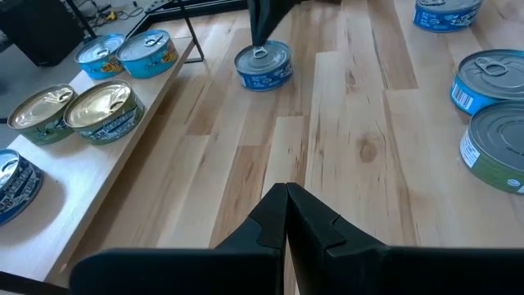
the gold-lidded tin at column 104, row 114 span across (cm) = 8
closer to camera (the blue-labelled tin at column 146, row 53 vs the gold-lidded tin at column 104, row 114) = gold-lidded tin
